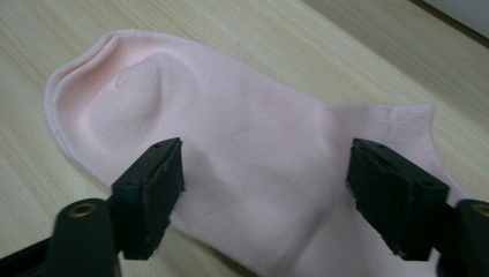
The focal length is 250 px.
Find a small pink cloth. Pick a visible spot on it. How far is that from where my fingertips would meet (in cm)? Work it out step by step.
Where the fingertips would meet: at (263, 152), depth ≈ 11.2 cm
Small pink cloth: at (151, 89), depth ≈ 12.6 cm
Forward = object depth − fingertip depth = 12.6 − 11.2 = 1.4 cm
Right of the fingertips ≈ -5.5 cm
Down from the fingertips ≈ -3.1 cm
Straight-line distance = √(forward² + right² + down²) = √(1.4² + (-5.5)² + (-3.1)²) = 6.5 cm
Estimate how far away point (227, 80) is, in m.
0.13
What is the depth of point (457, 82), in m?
0.13
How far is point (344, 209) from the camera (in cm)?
11.1
